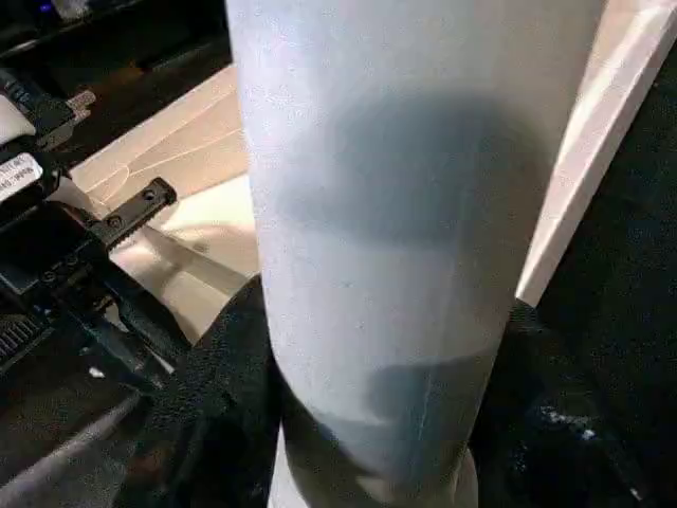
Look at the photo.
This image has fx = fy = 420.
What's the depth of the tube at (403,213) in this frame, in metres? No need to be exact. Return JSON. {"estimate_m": 0.05}
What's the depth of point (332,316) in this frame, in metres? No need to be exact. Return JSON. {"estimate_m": 0.06}
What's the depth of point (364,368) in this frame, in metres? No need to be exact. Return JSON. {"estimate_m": 0.06}
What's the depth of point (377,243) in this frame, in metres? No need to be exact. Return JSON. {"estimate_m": 0.05}
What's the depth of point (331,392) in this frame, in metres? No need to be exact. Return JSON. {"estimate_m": 0.07}
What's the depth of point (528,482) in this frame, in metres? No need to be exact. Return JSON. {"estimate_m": 0.07}
